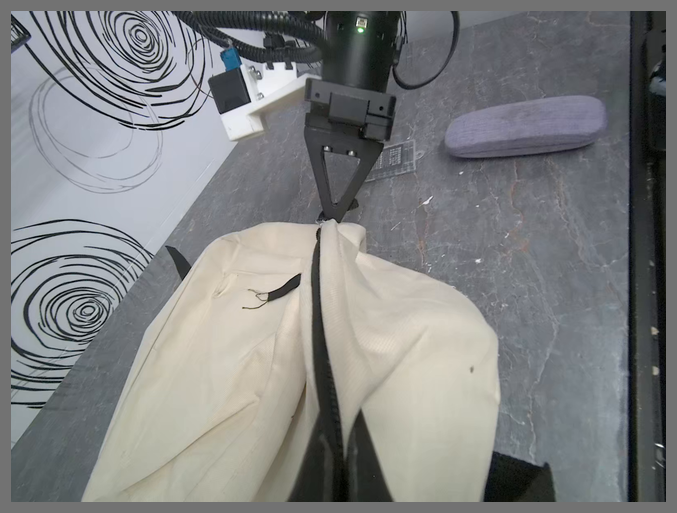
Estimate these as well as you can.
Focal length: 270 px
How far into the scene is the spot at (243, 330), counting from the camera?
287 mm.

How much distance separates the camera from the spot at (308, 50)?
208 mm.

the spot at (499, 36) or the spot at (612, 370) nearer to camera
The spot at (612, 370).

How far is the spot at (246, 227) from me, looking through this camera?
489 mm.

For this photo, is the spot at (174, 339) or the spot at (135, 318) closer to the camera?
The spot at (174, 339).

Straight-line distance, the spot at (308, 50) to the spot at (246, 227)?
330 mm.

